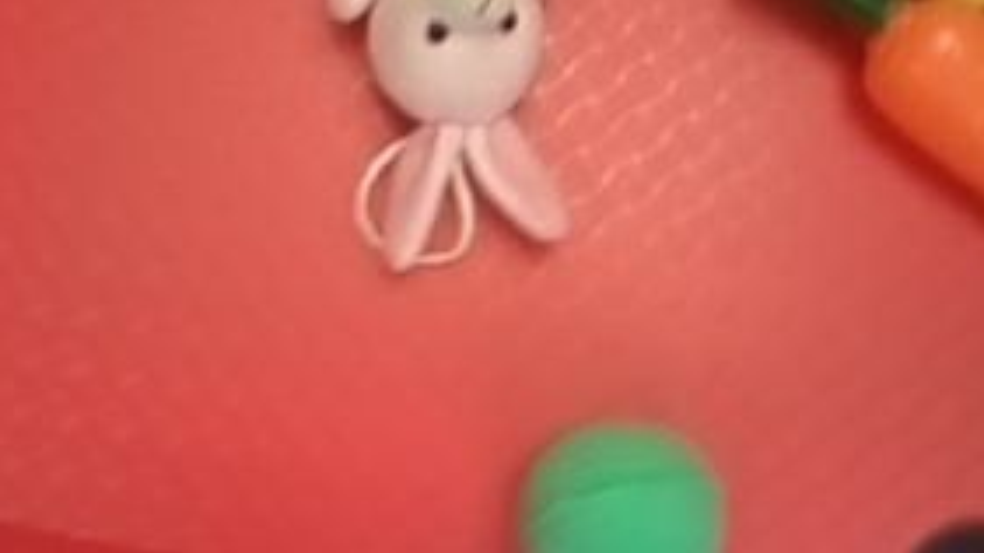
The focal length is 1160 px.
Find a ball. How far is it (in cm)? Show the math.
Pixel: (625, 519)
Edge pixels: (523, 528), (723, 528)
Size in the image = 723 − 523 = 200 px
True size ≈ 3.9 cm
Depth = focal length × true size / size in the image = 1160 × 3.9 / 200 = 22.6 cm
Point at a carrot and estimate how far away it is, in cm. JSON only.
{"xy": [950, 78], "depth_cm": 23.5}
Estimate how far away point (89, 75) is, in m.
0.263
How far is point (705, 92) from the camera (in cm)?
26.1
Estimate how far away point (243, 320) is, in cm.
25.8
